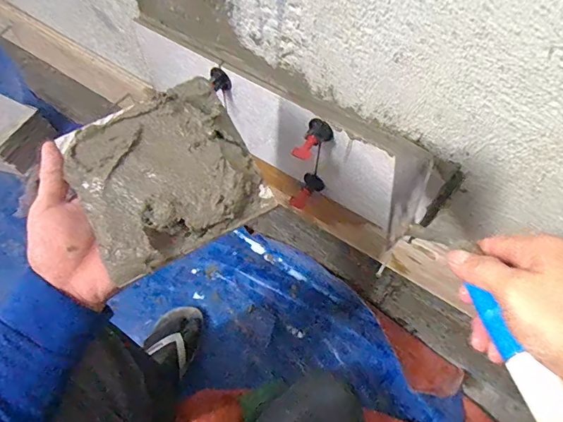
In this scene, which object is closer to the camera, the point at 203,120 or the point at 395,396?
the point at 203,120

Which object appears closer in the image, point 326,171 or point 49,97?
point 326,171

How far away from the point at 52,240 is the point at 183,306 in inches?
23.37

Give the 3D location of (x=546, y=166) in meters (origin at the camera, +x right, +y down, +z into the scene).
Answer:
(0.237, -0.040, 0.367)

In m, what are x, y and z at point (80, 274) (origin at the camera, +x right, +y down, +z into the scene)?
(-0.167, 0.052, 0.341)

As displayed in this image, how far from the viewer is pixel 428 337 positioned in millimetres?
830

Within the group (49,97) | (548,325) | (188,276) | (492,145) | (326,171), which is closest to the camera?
(548,325)

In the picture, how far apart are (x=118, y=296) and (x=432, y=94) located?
0.79 metres

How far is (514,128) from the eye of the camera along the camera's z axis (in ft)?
1.17

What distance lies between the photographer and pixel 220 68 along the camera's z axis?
1.683 ft

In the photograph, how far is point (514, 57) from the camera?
0.31 meters

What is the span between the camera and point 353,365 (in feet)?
2.71

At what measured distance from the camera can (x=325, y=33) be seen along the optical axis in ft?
1.32

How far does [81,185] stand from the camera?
34.6 centimetres

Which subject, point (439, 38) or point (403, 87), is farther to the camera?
point (403, 87)

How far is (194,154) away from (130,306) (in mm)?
676

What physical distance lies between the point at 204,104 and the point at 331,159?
0.654 ft

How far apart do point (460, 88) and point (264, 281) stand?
64.2 cm

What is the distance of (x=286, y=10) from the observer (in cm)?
40.9

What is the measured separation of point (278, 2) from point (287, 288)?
0.62 m

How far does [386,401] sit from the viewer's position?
2.575 feet

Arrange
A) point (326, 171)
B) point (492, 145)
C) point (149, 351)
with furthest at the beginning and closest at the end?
point (149, 351) → point (326, 171) → point (492, 145)

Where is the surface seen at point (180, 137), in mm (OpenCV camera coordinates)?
(-88, -64, 356)
